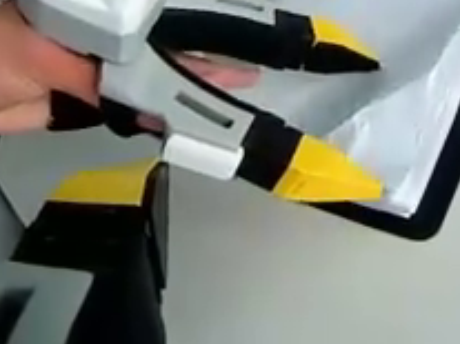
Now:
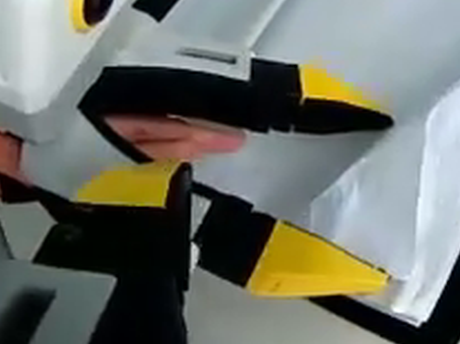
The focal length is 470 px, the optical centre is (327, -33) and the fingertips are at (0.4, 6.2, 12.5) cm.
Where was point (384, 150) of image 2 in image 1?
[374, 87]
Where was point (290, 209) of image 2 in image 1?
[313, 126]
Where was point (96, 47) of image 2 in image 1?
out of view
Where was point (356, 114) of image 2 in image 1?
[353, 58]
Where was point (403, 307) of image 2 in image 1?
[395, 203]
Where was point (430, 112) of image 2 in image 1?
[409, 61]
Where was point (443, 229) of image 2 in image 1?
[424, 150]
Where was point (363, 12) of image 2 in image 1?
out of view
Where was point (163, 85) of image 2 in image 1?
[207, 25]
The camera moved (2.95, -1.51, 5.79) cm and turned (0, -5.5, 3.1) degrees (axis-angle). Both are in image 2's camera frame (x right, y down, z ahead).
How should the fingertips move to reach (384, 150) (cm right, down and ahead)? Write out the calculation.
In image 1: (374, 87)
Lens distortion: too large to triangulate
Depth by eye ≈ 18.8 cm
Right of the camera ≈ 2.4 cm
Down from the camera ≈ 7.8 cm
From the fingertips = (right, down, depth) - fingertips = (2.4, 7.8, 18.8) - (0.4, 6.2, 12.5) = (2.0, 1.6, 6.3) cm
Between the fingers? no
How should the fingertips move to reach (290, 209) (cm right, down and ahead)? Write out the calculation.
In image 1: (313, 126)
Lens distortion: too large to triangulate
Depth by eye ≈ 19.1 cm
Right of the camera ≈ -1.7 cm
Down from the camera ≈ 10.9 cm
From the fingertips = (right, down, depth) - fingertips = (-1.7, 10.9, 19.1) - (0.4, 6.2, 12.5) = (-2.1, 4.7, 6.6) cm
Between the fingers? no
